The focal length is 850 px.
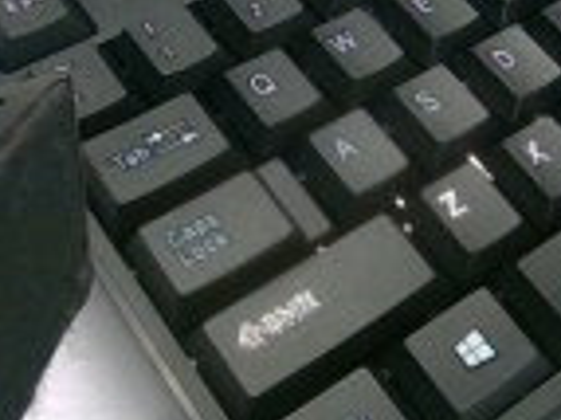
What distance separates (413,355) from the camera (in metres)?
0.128

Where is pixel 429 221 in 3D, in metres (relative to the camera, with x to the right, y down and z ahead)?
(0.025, 0.002, 0.141)

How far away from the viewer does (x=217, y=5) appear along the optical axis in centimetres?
16.2

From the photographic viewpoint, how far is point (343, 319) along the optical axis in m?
0.131

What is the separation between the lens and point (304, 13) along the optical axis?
16.2cm

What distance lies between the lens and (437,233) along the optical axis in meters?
0.140

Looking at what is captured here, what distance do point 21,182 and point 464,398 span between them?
71mm

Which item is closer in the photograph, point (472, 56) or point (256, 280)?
point (256, 280)

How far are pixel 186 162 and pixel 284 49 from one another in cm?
3.4

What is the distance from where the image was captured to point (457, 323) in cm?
13.1

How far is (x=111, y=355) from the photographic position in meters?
0.146

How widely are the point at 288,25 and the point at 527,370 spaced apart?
0.076 metres

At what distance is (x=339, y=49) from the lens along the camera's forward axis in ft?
0.513

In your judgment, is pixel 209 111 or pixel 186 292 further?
pixel 209 111

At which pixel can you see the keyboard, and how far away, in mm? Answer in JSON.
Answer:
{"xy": [515, 111], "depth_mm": 154}

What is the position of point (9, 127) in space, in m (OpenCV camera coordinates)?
(-0.029, -0.009, 0.093)

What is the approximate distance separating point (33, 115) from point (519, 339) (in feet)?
0.261
